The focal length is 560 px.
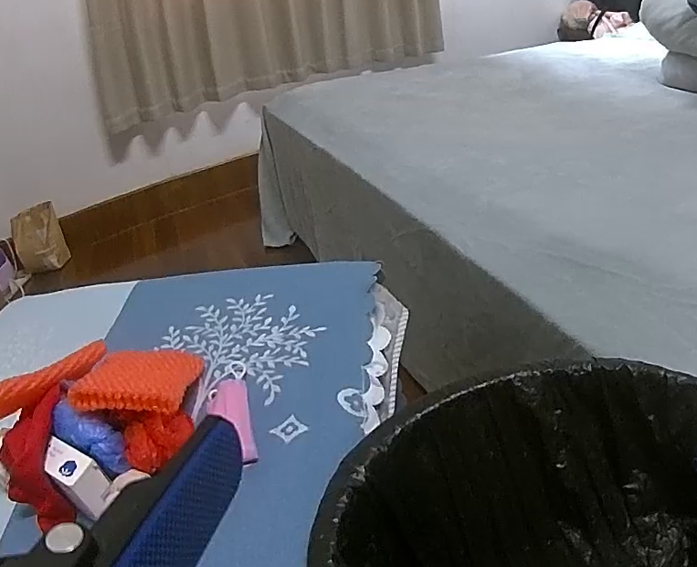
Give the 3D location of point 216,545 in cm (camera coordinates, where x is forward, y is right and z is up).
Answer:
(36.5, -10.3, -18.5)

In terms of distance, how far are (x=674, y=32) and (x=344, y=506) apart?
1.61 meters

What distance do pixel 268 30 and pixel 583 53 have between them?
4.209 feet

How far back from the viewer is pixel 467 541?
0.42 m

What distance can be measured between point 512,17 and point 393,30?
74.7cm

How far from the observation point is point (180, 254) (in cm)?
209.8

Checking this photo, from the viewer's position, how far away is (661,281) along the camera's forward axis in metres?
0.58

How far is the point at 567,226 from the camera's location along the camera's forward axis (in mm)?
738

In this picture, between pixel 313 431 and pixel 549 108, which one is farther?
pixel 549 108

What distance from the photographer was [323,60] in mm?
2287

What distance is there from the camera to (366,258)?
1255 millimetres

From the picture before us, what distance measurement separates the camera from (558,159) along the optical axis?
0.97m

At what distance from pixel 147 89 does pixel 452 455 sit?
2.09m

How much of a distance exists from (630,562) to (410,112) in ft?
3.98

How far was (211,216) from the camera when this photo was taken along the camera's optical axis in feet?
7.72

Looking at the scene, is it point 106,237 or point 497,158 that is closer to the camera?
point 497,158

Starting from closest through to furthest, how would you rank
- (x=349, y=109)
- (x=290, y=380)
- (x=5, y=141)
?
(x=290, y=380), (x=349, y=109), (x=5, y=141)

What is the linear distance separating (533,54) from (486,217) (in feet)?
4.69

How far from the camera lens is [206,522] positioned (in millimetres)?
104

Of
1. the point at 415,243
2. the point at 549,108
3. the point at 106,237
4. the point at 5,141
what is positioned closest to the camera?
the point at 415,243

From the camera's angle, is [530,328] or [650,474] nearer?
[650,474]

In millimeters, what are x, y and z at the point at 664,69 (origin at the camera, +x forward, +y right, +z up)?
(1462, 967, 683)

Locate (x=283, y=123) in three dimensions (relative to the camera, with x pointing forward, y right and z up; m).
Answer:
(1.690, -0.214, 0.488)
